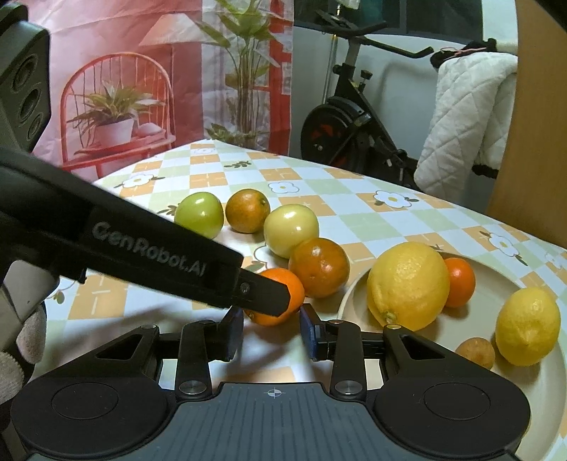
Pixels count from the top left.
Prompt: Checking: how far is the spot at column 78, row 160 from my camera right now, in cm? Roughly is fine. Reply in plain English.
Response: The depth of the spot at column 78, row 160 is 69 centimeters.

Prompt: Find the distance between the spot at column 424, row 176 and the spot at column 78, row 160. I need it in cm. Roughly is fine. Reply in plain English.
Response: As the crow flies, the spot at column 424, row 176 to the spot at column 78, row 160 is 112 centimeters.

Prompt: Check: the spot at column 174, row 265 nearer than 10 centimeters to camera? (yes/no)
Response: yes

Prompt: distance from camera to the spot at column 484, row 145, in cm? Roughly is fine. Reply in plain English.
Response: The spot at column 484, row 145 appears at a camera distance of 52 centimeters.

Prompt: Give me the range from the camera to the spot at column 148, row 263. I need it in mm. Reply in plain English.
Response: The spot at column 148, row 263 appears at a camera distance of 61 millimeters.

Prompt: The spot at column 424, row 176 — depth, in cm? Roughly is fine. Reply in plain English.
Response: The z-distance from the camera to the spot at column 424, row 176 is 67 centimeters.

